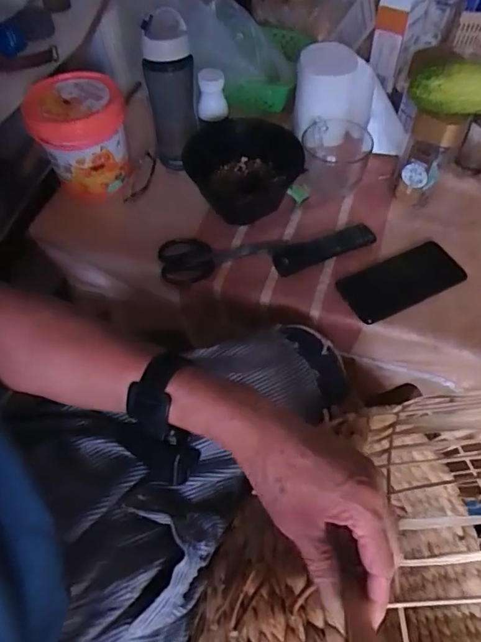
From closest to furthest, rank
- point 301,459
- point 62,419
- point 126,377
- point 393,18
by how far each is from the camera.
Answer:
point 301,459
point 126,377
point 62,419
point 393,18

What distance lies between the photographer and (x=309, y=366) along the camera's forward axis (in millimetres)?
536

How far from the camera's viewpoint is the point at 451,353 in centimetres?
60.6

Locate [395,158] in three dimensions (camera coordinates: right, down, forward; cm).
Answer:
(23.5, -24.6, 74.1)

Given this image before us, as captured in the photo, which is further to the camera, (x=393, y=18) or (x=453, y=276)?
(x=393, y=18)

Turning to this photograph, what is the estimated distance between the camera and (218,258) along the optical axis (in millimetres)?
672

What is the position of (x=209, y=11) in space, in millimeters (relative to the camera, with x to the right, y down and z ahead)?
(-51, -511, 807)

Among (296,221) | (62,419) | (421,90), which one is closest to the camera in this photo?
(62,419)

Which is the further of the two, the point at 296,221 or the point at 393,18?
the point at 393,18

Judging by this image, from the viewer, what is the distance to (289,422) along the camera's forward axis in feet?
1.135

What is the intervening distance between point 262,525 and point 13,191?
0.655 metres

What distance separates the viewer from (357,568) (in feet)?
1.178

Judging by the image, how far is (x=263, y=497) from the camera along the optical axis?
0.336 meters

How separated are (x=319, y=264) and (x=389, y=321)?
118 mm

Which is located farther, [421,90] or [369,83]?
[369,83]

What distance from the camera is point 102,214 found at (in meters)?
0.708

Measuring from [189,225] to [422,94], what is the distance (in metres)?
0.341

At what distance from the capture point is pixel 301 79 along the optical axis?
2.384 ft

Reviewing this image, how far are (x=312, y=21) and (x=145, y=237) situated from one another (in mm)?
537

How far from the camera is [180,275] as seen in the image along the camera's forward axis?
25.42 inches

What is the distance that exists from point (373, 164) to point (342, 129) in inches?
2.88

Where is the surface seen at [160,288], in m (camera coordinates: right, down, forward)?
(-0.114, -0.046, 0.689)

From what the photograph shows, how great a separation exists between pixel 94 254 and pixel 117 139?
165mm
